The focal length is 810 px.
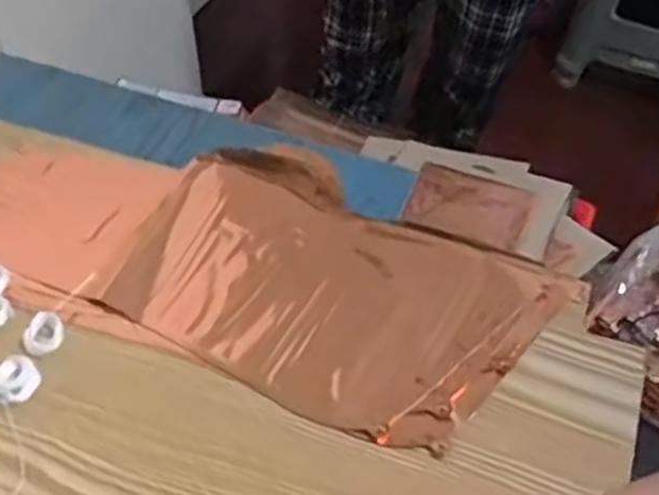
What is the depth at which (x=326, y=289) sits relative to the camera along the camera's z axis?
547 millimetres

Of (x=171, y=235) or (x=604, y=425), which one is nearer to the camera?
(x=604, y=425)

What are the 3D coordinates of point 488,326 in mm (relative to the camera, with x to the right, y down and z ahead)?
(106, 53, 537)

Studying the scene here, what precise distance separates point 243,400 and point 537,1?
1.46 metres

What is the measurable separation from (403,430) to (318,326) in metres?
0.09

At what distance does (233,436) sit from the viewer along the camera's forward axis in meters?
0.49

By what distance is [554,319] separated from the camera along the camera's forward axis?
538 millimetres

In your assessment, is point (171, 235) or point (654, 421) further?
point (654, 421)

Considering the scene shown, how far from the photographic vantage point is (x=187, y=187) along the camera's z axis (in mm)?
610

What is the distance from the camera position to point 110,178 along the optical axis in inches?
24.04

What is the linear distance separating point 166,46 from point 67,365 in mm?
1181

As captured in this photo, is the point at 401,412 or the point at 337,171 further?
the point at 337,171

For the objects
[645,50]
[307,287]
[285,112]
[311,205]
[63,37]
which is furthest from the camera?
[645,50]

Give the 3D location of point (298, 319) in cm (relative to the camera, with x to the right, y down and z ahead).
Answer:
(-2.0, 4.8, 54.2)

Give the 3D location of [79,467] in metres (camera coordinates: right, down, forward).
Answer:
(-0.144, 0.127, 0.474)

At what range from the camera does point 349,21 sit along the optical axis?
1285 mm

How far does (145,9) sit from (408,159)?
843 mm

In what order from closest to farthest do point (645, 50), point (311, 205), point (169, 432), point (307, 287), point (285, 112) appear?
point (169, 432), point (307, 287), point (311, 205), point (285, 112), point (645, 50)

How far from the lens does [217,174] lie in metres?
0.62

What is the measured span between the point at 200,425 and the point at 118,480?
5.5cm

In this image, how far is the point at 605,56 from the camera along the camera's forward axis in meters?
1.88

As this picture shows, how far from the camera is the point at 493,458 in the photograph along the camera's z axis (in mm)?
478

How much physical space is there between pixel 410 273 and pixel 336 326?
68mm
